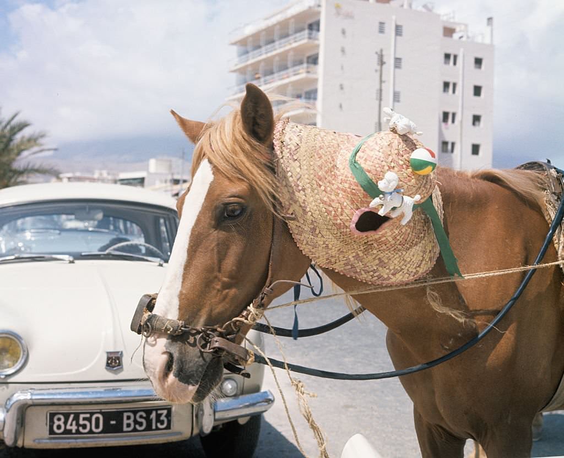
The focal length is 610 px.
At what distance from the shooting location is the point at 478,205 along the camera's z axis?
2244 mm

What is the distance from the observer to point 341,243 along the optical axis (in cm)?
200

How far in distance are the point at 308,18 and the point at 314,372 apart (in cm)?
4876

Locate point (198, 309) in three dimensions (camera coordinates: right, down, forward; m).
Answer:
(-0.25, 0.24, 1.84)

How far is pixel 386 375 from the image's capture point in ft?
7.23

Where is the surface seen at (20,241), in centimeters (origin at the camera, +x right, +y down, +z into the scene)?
(-196, 9, 458)

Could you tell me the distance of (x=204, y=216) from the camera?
6.11ft

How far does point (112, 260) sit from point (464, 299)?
3.09 metres

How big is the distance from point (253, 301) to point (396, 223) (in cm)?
53

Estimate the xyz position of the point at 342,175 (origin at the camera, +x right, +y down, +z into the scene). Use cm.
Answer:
(20, -17, 199)

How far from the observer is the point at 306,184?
196 cm

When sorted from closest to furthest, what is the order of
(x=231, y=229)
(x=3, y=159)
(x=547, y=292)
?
(x=231, y=229)
(x=547, y=292)
(x=3, y=159)

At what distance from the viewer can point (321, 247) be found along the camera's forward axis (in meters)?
1.98

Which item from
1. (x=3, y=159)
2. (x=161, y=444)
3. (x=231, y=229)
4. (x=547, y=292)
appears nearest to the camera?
(x=231, y=229)

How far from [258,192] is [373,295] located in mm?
565

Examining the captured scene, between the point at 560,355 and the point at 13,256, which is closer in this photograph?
the point at 560,355

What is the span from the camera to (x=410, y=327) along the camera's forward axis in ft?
7.09

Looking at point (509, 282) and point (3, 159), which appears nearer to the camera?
point (509, 282)

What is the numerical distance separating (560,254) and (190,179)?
135 cm

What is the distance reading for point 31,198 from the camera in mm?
4648

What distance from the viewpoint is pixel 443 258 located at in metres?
2.10

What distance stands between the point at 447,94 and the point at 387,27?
760 cm
